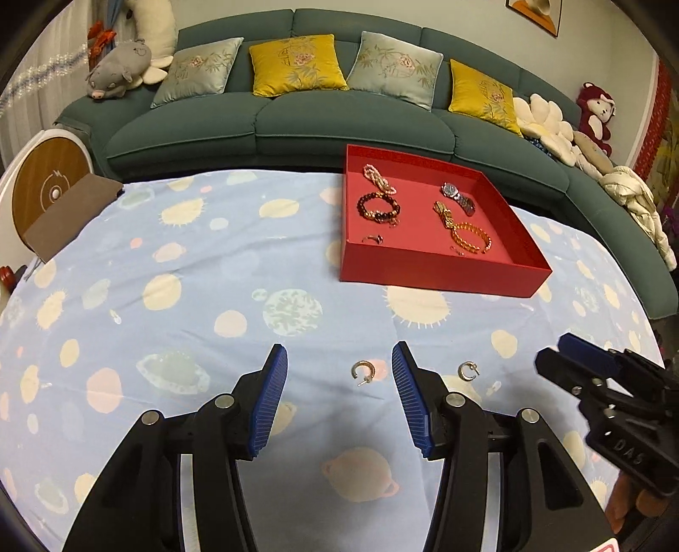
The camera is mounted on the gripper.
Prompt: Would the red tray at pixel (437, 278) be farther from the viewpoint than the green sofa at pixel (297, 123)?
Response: No.

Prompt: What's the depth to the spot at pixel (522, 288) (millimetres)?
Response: 252 millimetres.

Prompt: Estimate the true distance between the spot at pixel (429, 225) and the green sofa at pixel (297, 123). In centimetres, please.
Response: 66.4 centimetres.

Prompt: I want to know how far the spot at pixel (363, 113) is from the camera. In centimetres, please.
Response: 77.6 centimetres.

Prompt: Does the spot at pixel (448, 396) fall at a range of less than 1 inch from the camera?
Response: No.

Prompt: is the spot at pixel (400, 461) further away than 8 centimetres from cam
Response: Yes.

